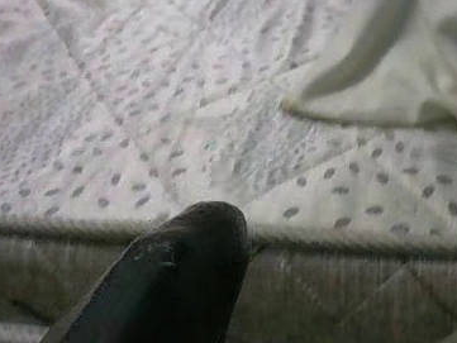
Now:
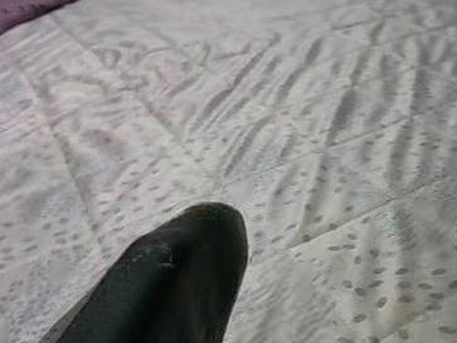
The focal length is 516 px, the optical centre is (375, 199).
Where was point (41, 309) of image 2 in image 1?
[34, 132]
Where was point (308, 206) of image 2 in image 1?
[295, 41]
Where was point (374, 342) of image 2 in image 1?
[361, 143]
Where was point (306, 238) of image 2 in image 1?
[294, 66]
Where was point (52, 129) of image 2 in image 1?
out of view
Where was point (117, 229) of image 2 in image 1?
[104, 67]
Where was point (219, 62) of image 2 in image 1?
out of view
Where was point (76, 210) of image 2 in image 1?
[60, 53]
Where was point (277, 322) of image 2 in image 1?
[267, 131]
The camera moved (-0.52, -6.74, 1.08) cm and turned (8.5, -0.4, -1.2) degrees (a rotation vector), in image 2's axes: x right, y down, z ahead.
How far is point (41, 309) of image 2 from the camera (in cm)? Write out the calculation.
In image 1: (34, 132)
Lens distortion: small
Without the rotation = (34, 132) rotated by (-8.5, 0.4, 1.2) degrees = (43, 202)
Shift in y = 202 - 309 = -107 px
Pixels from centre = 202 - 199 = 3 px
Depth = (focal length · move down - pixels from centre · move ahead) / shift = (516 · (-6.74) - 3 · 1.08) / (-107) = (-3477.84 - 3.24) / (-107) = -3481.08 / (-107) = 32.5 cm
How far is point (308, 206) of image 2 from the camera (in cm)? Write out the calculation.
In image 1: (295, 41)
Lens distortion: small
Without the rotation = (295, 41) rotated by (-8.5, 0.4, 1.2) degrees = (304, 120)
Shift in y = 120 - 206 = -86 px
Pixels from centre = 120 - 199 = -79 px
Depth = (focal length · move down - pixels from centre · move ahead) / shift = (516 · (-6.74) - (-79) · 1.08) / (-86) = (-3477.84 - (-85.32)) / (-86) = -3392.52 / (-86) = 39.4 cm
